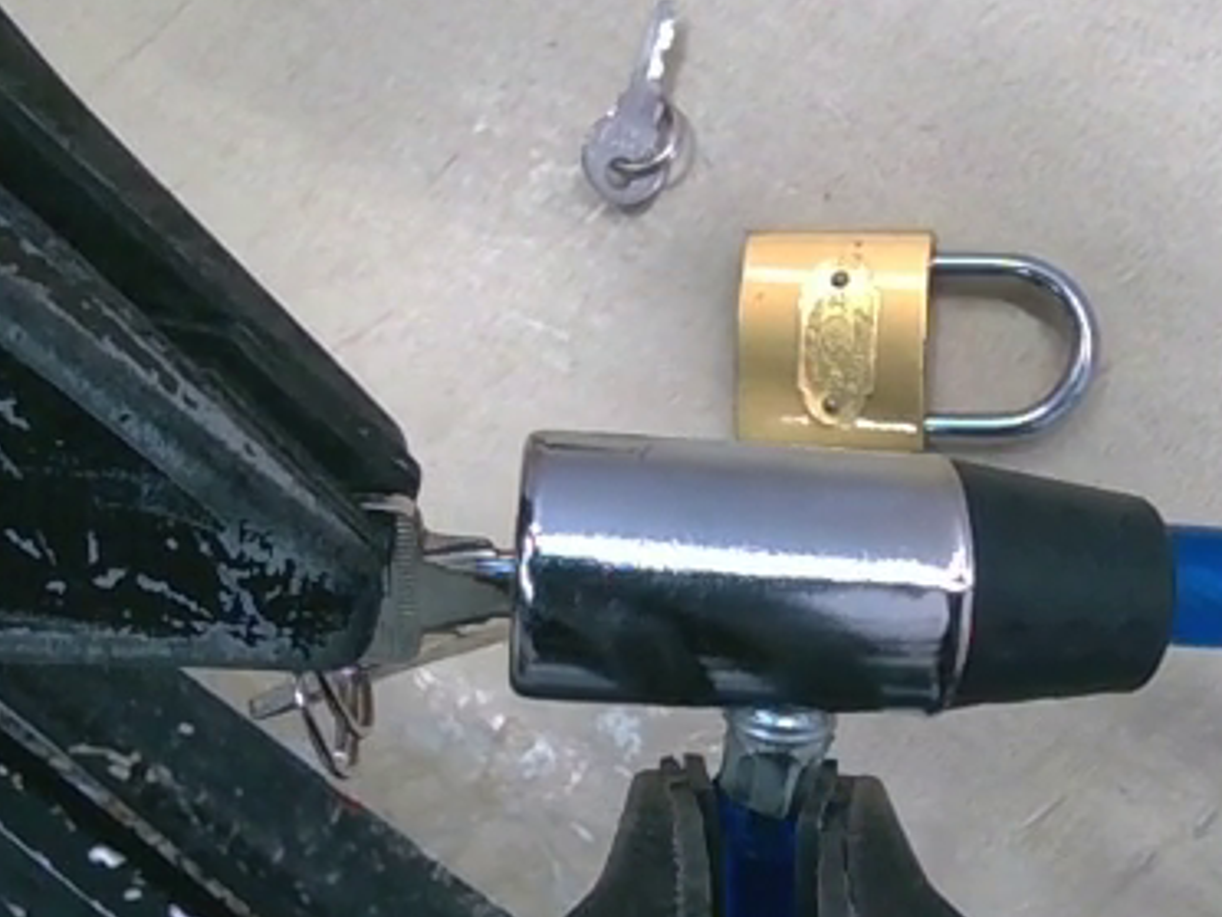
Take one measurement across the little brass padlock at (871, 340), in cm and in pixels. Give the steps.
True span ~ 5.7 cm
Edge pixels: (740, 340), (1095, 340)
Span in the image = 1095 - 740 = 355 px
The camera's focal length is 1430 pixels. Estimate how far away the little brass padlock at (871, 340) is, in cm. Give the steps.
Depth = focal length * true span / span in the image = 1430 * 5.7 / 355 = 23.0 cm
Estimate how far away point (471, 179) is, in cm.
25.4
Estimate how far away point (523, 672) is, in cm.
12.5
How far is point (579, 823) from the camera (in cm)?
24.8
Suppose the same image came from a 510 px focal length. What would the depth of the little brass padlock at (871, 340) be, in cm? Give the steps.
Depth = focal length * true span / span in the image = 510 * 5.7 / 355 = 8.2 cm
